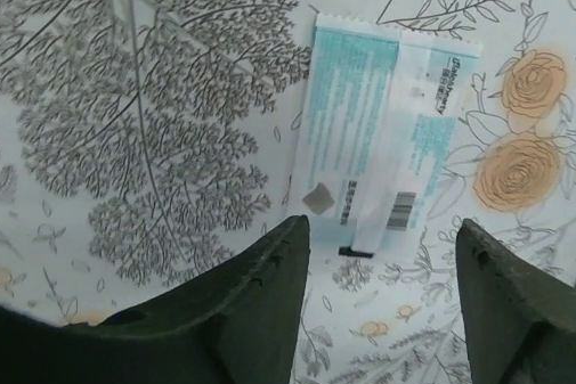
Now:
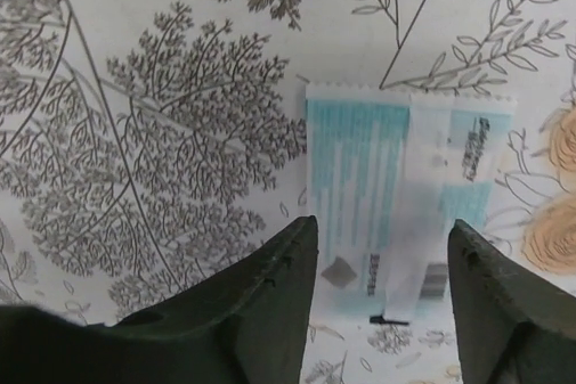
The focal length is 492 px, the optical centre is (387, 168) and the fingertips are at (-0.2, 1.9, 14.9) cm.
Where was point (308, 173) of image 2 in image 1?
[306, 96]
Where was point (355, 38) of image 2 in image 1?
out of view
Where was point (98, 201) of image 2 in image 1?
[101, 113]
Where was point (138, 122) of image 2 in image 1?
[159, 35]
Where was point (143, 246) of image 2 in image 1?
[135, 165]
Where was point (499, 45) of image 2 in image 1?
out of view
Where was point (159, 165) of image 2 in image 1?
[169, 80]
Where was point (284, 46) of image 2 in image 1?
out of view
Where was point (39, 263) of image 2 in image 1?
[21, 180]
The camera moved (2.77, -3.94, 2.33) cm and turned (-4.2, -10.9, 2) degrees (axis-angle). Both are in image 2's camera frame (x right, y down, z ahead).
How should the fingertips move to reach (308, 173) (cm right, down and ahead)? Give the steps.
Match in image 1: (306, 96)
Lens distortion: small
With the camera's turn undone = (306, 96) rotated by (4.2, 10.9, -2) degrees = (397, 61)
Parallax in y = 61 − 173 = -112 px
Pixels from centre = 61 − 168 = -107 px
Depth = (focal length × move down − pixels from centre × move ahead) ÷ parallax = (492 × (-3.94) − (-107) × 2.33) ÷ (-112) = (-1938.48 − (-249.31)) ÷ (-112) = -1689.17 ÷ (-112) = 15.1 cm
Right of the camera = (x − centre x) × depth ÷ focal length = (308 − 387) × 15.1 ÷ 492 = -2.4 cm
Down from the camera = (y − centre y) × depth ÷ focal length = (173 − 168) × 15.1 ÷ 492 = 0.2 cm
Offset = (right, down, depth) − fingertips = (-2.4, 0.2, 15.1) − (-0.2, 1.9, 14.9) = (-2.2, -1.7, 0.2) cm
Would the fingertips close on that exact spot? maybe
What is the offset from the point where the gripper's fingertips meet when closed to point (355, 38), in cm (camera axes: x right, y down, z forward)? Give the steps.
Match in image 1: out of view, so can't triangulate
Depth by eye ≈ 13.0 cm
Right of the camera = (x − centre x) × depth ÷ focal length = (355 − 387) × 13.0 ÷ 492 = -0.8 cm
Down from the camera = (y − centre y) × depth ÷ focal length = (38 − 168) × 13.0 ÷ 492 = -3.4 cm
Offset = (right, down, depth) − fingertips = (-0.8, -3.4, 13.0) − (-0.2, 1.9, 14.9) = (-0.6, -5.3, -1.9) cm
Would the fingertips close on that exact spot? no
